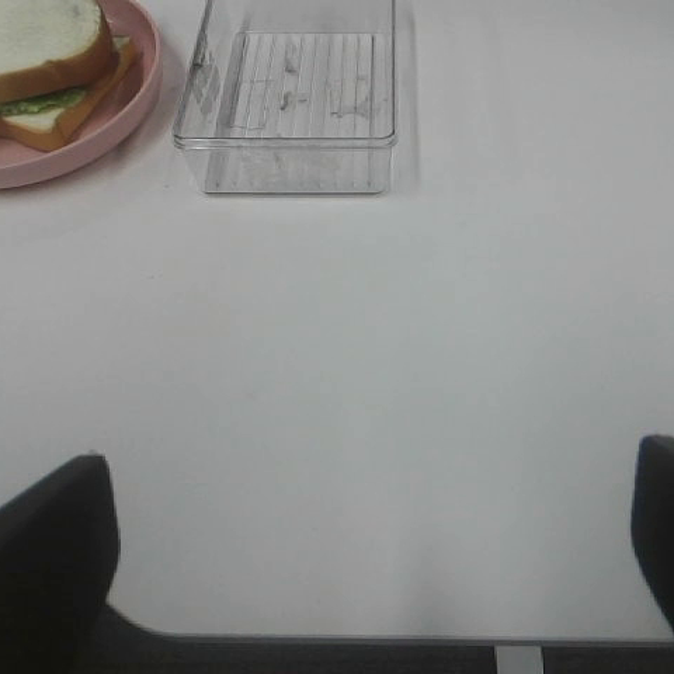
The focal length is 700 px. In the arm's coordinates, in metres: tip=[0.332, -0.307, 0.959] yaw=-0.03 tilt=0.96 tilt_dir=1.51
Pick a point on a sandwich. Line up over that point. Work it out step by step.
Sandwich: at (16, 63)
Where the gripper would land: (333, 671)
Offset right in the picture ≈ -0.203 m
Offset up in the picture ≈ 0.339 m
Picture right, in the arm's axes = (cos(yaw), sin(yaw)) = (cos(-0.03), sin(-0.03)) = (1.000, -0.030)
Picture up, in the arm's axes = (-sin(yaw), cos(yaw)) = (0.030, 1.000)
Move = offset right * picture right + offset up * picture up = -0.203 * (1.000, -0.030) + 0.339 * (0.030, 1.000) = (-0.193, 0.345) m
Goal = tip + move = (0.332, -0.307) + (-0.193, 0.345) = (0.139, 0.038) m
Length of the move = sqrt((-0.193)^2 + 0.345^2) = 0.395 m
Lined up to begin with (within 0.02 m)? 0.395 >= 0.02, so no
